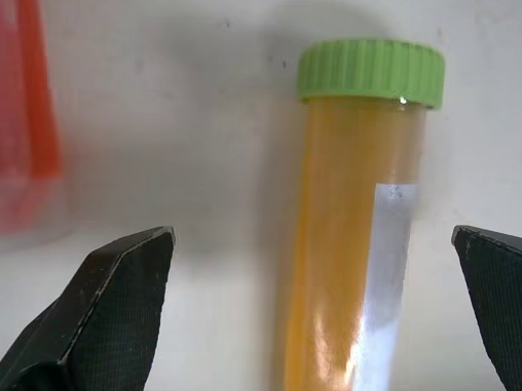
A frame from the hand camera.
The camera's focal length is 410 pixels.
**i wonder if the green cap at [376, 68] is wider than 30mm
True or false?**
False

